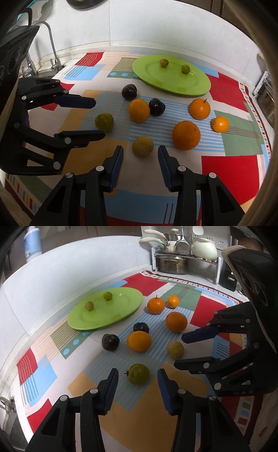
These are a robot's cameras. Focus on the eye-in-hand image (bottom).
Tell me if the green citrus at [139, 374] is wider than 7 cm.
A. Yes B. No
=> B
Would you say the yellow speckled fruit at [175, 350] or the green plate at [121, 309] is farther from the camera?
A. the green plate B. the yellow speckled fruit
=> A
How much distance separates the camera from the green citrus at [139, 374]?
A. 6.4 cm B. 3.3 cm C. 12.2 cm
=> C
